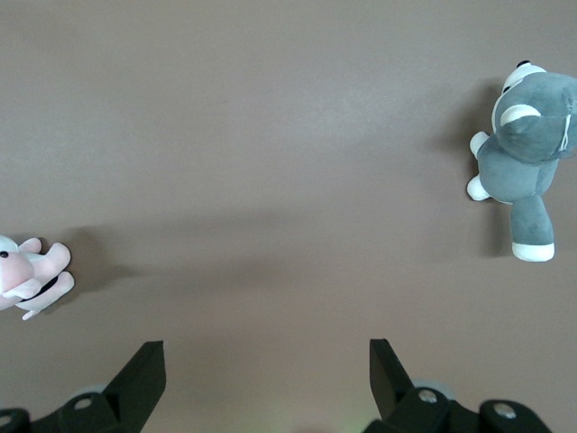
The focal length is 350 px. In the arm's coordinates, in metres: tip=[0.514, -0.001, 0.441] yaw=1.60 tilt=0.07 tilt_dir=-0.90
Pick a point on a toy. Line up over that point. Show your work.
Toy: at (534, 134)
Spot straight below the gripper: (295, 212)
Offset right in the picture ≈ 0.302 m
Offset up in the picture ≈ 0.117 m
Picture right, in the arm's axes = (cos(yaw), sin(yaw)) = (cos(1.60), sin(1.60)) = (-0.029, 1.000)
Picture up, in the arm's axes = (-sin(yaw), cos(yaw)) = (-1.000, -0.029)
Move = offset right × picture right + offset up × picture up = 0.302 × (-0.029, 1.000) + 0.117 × (-1.000, -0.029) = (-0.126, 0.299) m
Target = tip + move = (0.514, -0.001) + (-0.126, 0.299) = (0.388, 0.298) m
Distance to move = √((-0.126)² + 0.299²) = 0.324 m
Lined up to begin with (within 0.02 m)? 0.324 ≥ 0.02, so no
